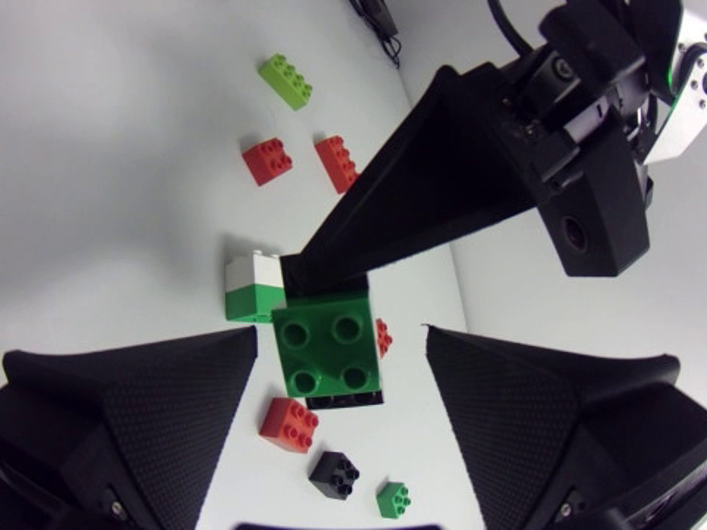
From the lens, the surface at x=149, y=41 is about 18.2 centimeters away.
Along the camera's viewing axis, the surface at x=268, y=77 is 30.2 centimeters out.
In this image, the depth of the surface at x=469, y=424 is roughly 8.4 centimeters.
